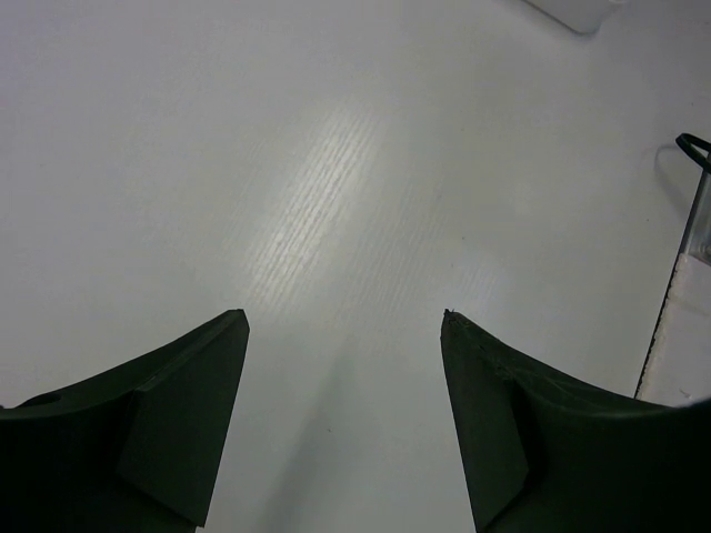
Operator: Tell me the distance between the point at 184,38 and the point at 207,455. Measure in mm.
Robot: My estimate is 325 millimetres.
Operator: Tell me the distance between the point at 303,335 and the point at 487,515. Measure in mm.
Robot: My estimate is 234 millimetres.
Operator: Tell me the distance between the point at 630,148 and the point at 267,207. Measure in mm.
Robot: My estimate is 340 millimetres.
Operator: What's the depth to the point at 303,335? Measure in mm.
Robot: Somewhere near 322 millimetres.
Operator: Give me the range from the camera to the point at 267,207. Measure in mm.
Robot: 327 millimetres from the camera.
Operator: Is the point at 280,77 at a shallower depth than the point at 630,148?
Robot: Yes
